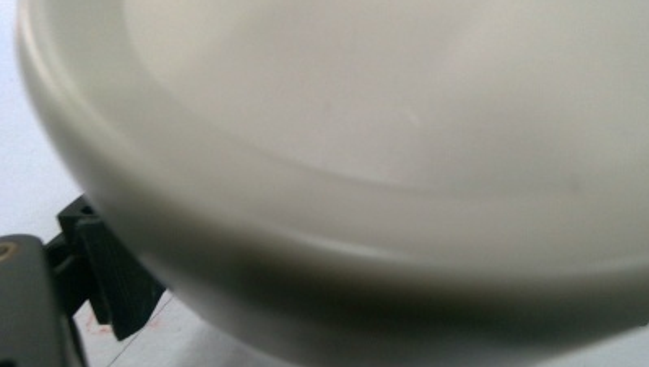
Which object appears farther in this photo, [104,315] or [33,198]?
[33,198]

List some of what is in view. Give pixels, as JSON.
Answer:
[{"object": "bowl", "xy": [394, 156]}]

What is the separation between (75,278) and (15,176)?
116 millimetres

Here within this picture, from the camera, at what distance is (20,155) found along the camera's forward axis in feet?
0.52

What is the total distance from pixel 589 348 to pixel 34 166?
22.0 centimetres

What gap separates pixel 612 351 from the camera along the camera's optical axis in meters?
0.11

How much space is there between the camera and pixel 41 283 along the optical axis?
6.1 centimetres

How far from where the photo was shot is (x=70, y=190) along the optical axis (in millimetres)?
148

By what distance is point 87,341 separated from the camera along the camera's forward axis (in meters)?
0.12

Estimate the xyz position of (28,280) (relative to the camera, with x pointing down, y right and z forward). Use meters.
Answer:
(0.017, -0.052, 0.062)

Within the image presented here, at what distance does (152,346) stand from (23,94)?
5.71 inches

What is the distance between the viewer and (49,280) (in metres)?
0.06

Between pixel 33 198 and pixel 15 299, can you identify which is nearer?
pixel 15 299

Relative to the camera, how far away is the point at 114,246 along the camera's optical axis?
7.2 centimetres

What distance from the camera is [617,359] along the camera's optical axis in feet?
0.34

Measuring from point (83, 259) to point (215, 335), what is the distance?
0.06 m

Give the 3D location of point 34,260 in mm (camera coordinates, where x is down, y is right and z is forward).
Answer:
(15, -54, 67)

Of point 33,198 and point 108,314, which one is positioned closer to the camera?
point 108,314
